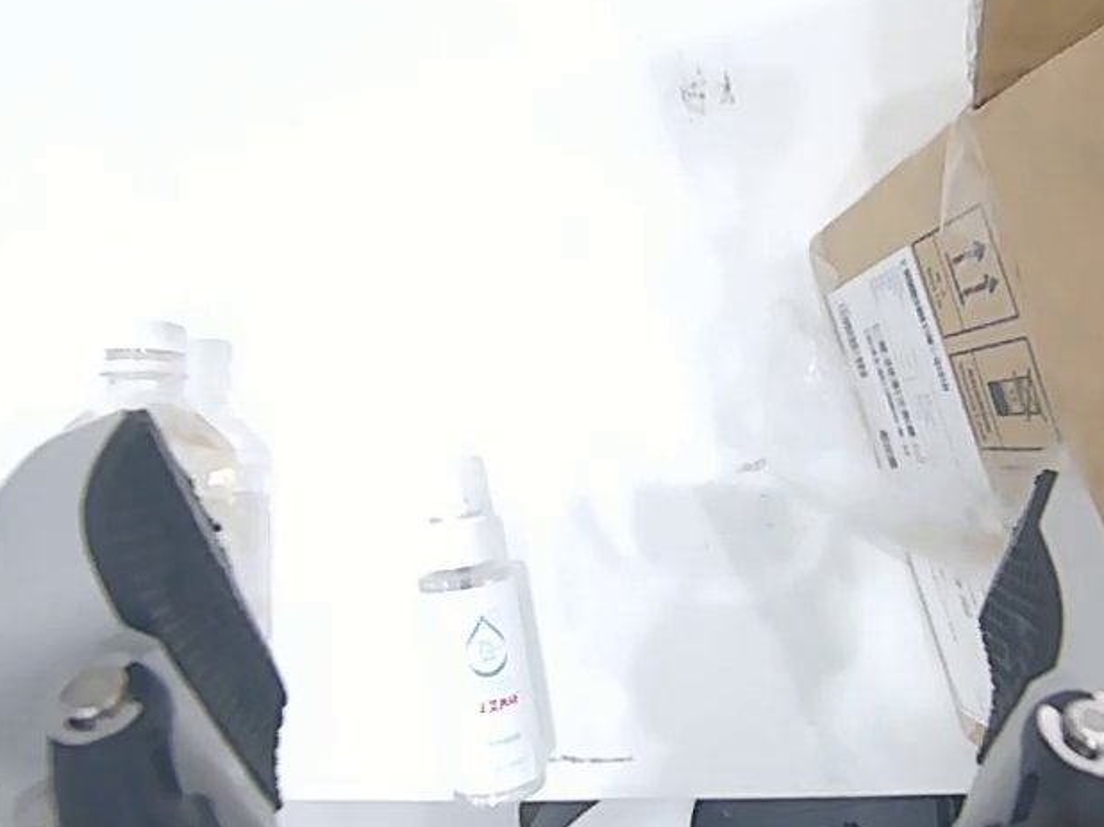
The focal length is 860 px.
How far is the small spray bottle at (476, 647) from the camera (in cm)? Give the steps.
Physical size ≈ 12.8 cm
Opposite edges: (452, 480), (500, 802)
Apparent size = √((500 − 452)² + (802 − 480)²) = 326 px
Depth = focal length × physical size ÷ apparent size = 860 × 12.8 ÷ 326 = 33.8 cm
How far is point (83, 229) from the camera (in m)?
0.36
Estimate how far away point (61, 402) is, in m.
0.36
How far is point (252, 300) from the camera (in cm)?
36.8
